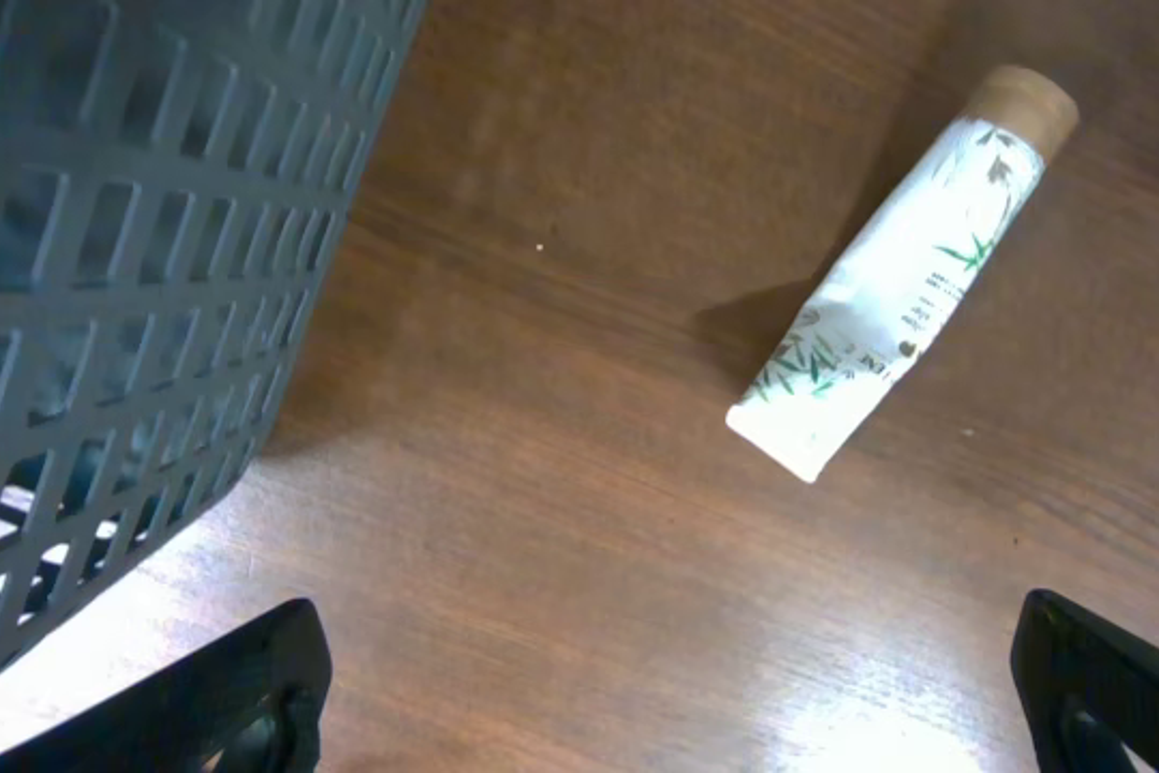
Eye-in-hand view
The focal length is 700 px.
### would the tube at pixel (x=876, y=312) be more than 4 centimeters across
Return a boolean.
true

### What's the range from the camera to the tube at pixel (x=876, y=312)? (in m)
About 0.335 meters.

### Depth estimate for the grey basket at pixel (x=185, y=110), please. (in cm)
Roughly 17.8 centimeters from the viewpoint.

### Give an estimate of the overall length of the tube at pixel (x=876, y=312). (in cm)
Around 20.8 centimeters long.

